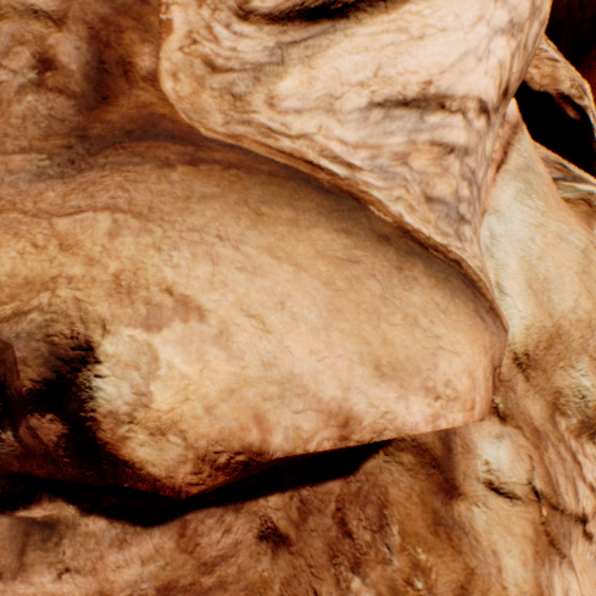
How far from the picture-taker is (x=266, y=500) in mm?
4915

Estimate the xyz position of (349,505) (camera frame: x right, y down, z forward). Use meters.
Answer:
(0.65, 2.64, 4.75)

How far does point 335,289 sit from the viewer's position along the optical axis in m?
3.23

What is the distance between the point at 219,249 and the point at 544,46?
41.3 ft

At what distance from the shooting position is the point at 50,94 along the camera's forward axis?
4595mm

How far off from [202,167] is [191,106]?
122 centimetres

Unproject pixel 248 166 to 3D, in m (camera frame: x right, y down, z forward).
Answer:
(-0.50, -1.27, 3.94)

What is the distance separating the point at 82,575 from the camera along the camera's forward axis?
473 centimetres

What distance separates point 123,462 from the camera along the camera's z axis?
295 centimetres

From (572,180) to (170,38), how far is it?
323 inches

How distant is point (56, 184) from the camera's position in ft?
13.3

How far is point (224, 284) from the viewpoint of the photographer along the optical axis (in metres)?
3.12

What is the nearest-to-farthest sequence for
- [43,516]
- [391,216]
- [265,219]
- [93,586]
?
[265,219]
[391,216]
[93,586]
[43,516]

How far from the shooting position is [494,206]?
221 inches

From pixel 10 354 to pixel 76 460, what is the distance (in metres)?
0.98

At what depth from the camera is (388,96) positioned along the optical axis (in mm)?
4336

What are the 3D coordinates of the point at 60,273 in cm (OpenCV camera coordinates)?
(-196, -19, 315)

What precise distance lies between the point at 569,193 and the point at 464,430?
18.1 feet

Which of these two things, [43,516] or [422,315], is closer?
[422,315]

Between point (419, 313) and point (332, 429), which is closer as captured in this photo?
point (332, 429)

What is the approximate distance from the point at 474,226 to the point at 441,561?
3.86 metres

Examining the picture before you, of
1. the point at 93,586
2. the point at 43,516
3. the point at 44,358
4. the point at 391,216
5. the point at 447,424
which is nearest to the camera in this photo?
the point at 44,358

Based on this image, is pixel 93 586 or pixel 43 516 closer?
pixel 93 586
